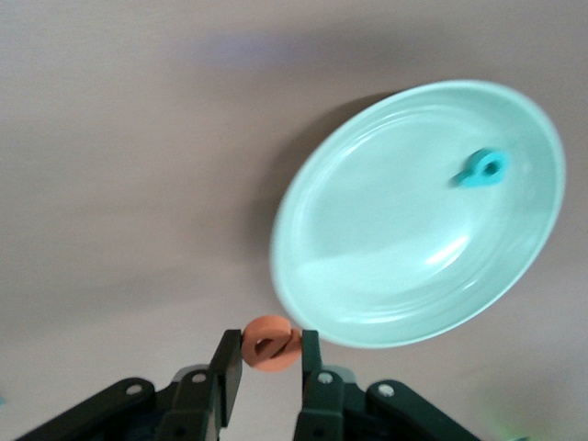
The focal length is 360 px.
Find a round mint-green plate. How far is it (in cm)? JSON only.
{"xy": [386, 265], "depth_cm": 26.8}
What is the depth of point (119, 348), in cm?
27.0
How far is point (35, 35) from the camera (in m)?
0.165
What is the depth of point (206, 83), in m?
0.188
